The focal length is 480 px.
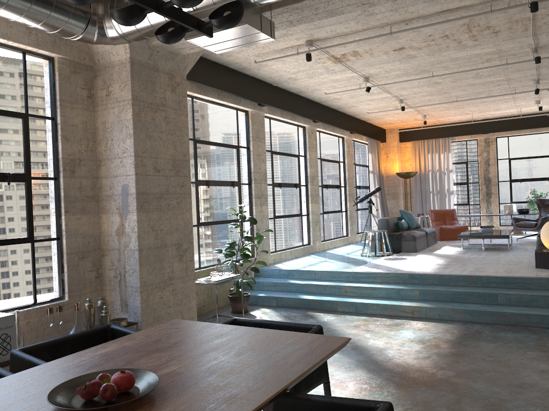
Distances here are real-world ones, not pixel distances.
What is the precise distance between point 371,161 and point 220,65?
7278mm

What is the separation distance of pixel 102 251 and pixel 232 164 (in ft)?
9.83

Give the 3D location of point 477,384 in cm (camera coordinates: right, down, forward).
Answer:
(163, 144, 383)

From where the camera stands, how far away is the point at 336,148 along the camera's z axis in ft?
38.4

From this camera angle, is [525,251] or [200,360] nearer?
[200,360]

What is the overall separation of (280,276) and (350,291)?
1.39 meters

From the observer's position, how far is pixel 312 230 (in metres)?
10.2

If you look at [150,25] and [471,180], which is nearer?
[150,25]

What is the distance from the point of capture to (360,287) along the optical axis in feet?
22.2

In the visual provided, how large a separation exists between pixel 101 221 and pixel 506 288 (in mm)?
5077

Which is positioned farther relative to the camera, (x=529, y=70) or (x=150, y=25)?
(x=529, y=70)

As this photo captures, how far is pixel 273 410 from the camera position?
2077 millimetres

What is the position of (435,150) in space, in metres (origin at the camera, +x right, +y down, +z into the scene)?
(4.74, -1.62, 14.03)

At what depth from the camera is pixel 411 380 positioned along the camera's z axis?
3.97 meters

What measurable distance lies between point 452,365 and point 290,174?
5777mm

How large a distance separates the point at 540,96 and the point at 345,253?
18.6 feet

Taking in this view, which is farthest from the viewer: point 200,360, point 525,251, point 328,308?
point 525,251

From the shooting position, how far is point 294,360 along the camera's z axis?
2319mm

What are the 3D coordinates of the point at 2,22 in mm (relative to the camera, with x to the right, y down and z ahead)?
(-2500, -1686, 4378)

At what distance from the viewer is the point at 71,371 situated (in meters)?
2.30

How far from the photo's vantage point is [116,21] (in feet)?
7.95

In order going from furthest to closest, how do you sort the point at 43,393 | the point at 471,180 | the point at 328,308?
the point at 471,180 → the point at 328,308 → the point at 43,393

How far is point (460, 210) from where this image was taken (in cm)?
1397
